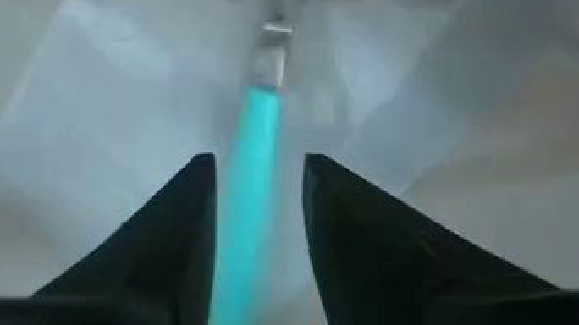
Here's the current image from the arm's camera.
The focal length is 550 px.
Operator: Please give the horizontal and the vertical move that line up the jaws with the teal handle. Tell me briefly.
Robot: Roughly 0.1 cm to the left and 4.2 cm down.
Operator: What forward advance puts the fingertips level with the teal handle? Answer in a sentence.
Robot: The teal handle is 5.8 cm ahead.
